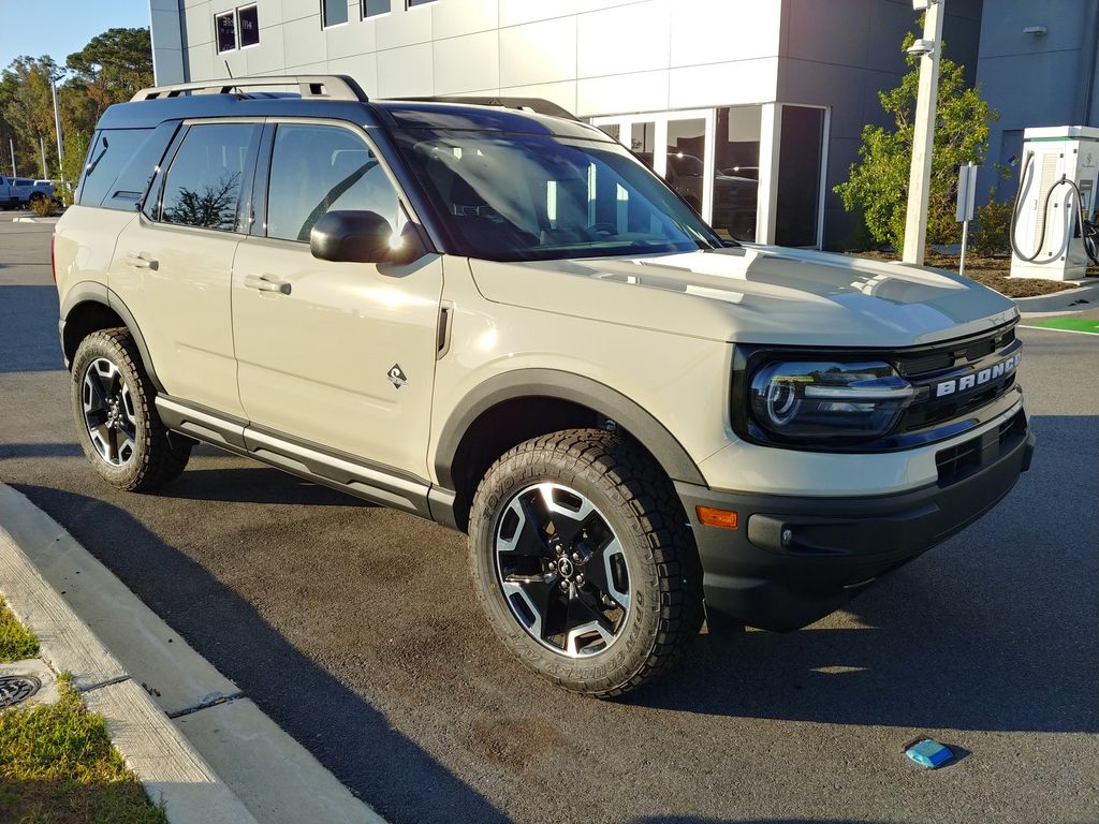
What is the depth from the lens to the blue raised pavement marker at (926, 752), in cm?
294.3
